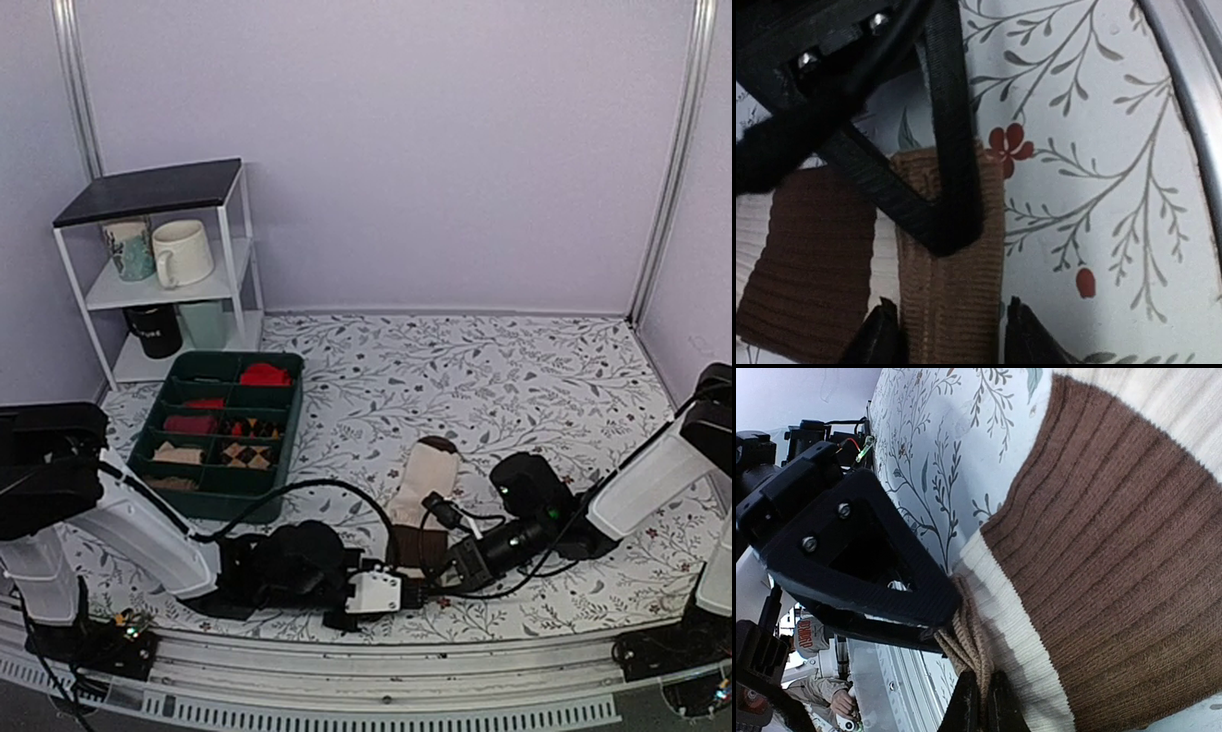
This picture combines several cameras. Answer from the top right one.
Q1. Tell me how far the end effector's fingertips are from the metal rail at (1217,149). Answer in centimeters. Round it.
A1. ~9 centimeters

